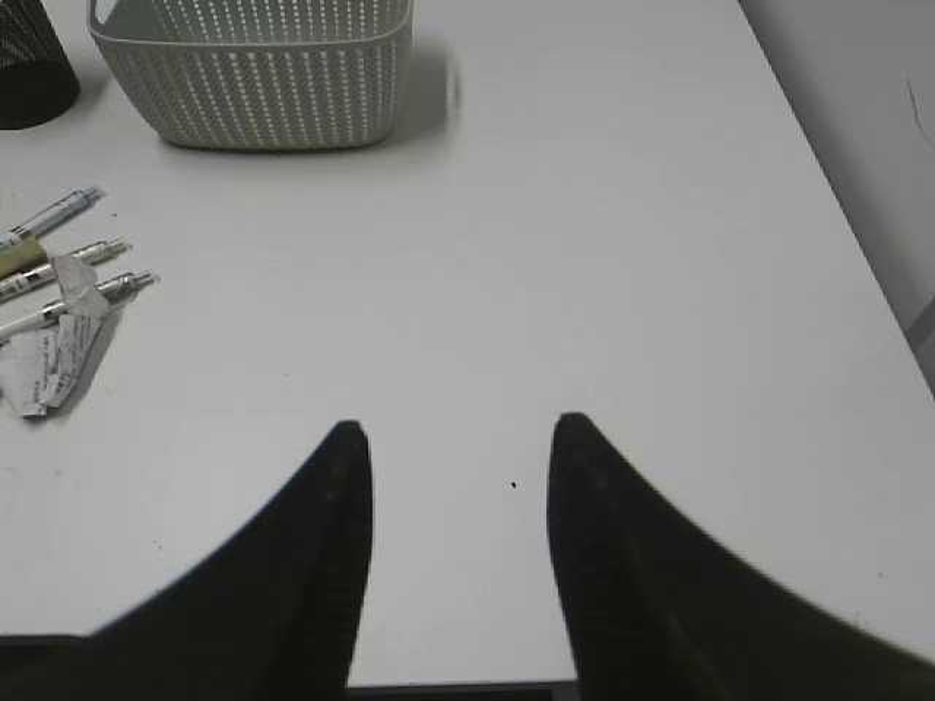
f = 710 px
Operator: What's the distance between the gripper's fingertips and the basket seen at column 256, row 75 (centimeters)? No need to be exact.
Robot: 40 cm.
Operator: Along the tool's pointing axis, how far past the tip is the pens seen at column 37, row 275 (centimeters)? No need to be exact.
Robot: 32 cm.
Operator: How far do I shift left or right to line up with the pens seen at column 37, row 275 (centimeters)? No need to be exact.
Robot: Left by 25 cm.
